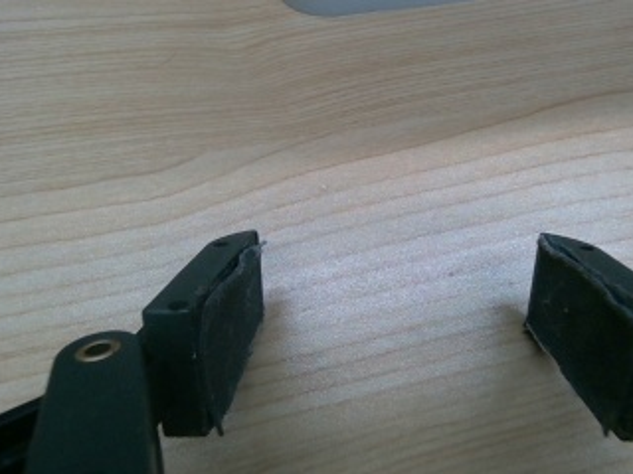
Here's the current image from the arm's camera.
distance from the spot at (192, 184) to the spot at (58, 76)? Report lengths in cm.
7.3 cm
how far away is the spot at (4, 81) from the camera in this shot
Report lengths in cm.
15.9 cm
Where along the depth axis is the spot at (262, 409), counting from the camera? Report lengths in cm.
9.8 cm
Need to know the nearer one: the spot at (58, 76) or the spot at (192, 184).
The spot at (192, 184)
